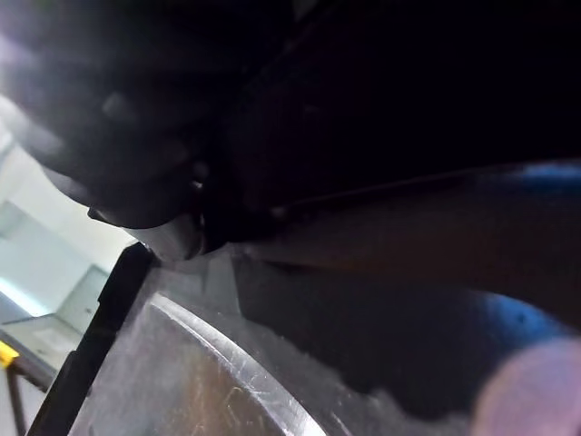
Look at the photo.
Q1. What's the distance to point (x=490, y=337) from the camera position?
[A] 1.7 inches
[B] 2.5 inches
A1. [A] 1.7 inches

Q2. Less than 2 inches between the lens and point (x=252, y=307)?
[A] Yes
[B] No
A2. [B] No

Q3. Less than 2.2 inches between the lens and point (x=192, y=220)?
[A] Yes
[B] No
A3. [B] No

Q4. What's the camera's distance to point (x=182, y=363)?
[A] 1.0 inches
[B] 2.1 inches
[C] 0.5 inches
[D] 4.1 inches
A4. [D] 4.1 inches

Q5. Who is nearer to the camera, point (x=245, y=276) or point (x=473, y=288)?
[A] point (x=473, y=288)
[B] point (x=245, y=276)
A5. [A] point (x=473, y=288)

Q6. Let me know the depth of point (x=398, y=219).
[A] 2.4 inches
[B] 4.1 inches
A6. [A] 2.4 inches

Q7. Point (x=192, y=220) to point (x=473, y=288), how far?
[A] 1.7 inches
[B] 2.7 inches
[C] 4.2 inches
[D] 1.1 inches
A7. [B] 2.7 inches

